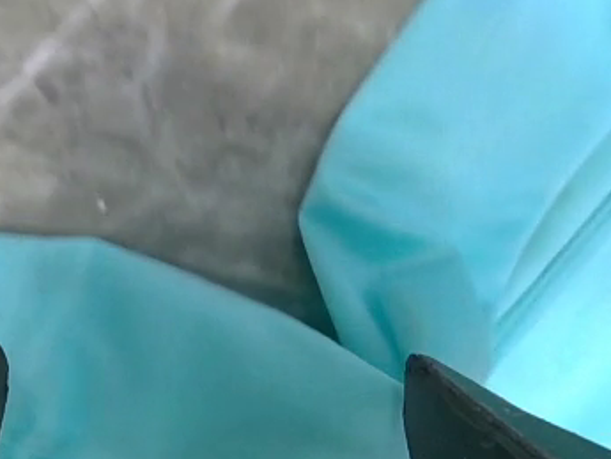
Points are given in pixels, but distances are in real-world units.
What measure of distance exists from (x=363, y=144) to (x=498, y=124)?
0.05 metres

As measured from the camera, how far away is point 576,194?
27.7 cm

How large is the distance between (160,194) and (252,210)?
32mm

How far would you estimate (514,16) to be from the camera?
9.59 inches

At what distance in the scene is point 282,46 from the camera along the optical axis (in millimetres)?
223

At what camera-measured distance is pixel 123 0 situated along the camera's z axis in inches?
8.00

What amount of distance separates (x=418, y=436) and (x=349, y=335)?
0.12 meters

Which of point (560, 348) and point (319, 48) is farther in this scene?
point (560, 348)

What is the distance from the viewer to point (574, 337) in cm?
30.5

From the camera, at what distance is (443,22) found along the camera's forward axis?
0.24 meters

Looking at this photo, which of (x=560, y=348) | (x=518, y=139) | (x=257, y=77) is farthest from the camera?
(x=560, y=348)

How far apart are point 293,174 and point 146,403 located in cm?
9.3

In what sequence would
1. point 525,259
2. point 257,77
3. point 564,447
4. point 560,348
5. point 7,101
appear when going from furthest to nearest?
point 560,348 → point 525,259 → point 257,77 → point 7,101 → point 564,447

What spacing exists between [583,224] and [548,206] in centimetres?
2.1

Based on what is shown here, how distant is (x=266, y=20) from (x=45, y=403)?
0.474ft

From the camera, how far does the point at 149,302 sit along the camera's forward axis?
226 mm

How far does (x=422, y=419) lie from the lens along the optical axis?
0.14 metres

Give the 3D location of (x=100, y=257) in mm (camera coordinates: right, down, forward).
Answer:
(-67, 9, 221)

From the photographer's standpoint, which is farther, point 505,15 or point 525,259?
point 525,259

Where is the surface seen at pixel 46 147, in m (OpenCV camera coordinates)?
(-0.080, -0.025, 0.210)

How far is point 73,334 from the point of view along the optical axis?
22.2cm

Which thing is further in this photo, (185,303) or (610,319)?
(610,319)

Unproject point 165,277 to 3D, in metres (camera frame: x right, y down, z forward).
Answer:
(-0.047, 0.016, 0.226)
